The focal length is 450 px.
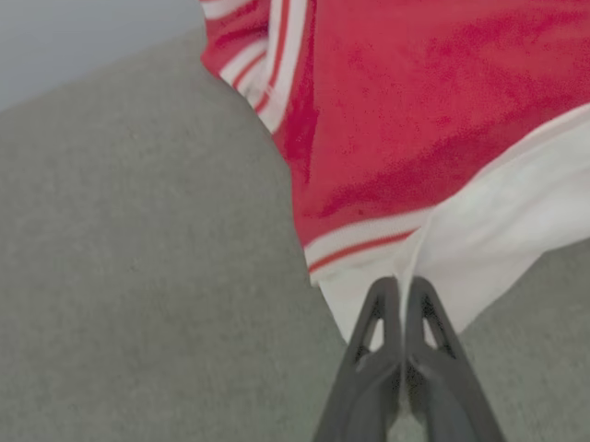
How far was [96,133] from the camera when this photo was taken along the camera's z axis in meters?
0.27

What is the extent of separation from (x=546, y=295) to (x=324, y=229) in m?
0.10

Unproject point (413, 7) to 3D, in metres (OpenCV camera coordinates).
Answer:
(0.054, -0.101, 0.205)

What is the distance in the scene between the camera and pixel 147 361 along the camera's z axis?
214 millimetres

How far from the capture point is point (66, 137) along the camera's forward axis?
0.28 meters

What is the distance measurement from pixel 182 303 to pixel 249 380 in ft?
0.16

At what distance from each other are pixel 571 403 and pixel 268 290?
0.14 metres

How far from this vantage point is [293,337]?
0.20 meters

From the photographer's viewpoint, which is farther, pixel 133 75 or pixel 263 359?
pixel 133 75

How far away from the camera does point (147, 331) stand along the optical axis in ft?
0.72

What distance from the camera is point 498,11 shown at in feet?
0.64

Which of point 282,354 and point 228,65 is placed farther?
point 228,65

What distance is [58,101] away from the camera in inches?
11.36

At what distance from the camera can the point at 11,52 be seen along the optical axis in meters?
0.41

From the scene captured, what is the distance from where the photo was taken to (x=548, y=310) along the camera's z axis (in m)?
0.17

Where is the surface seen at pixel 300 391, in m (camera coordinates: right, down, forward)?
(0.002, 0.071, 0.191)

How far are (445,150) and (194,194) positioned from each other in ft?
0.41

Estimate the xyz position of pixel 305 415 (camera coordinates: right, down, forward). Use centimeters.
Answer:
(0.4, 7.9, 18.7)

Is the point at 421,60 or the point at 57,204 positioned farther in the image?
the point at 57,204

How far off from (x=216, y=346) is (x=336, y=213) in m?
0.08

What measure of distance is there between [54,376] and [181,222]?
3.40 inches
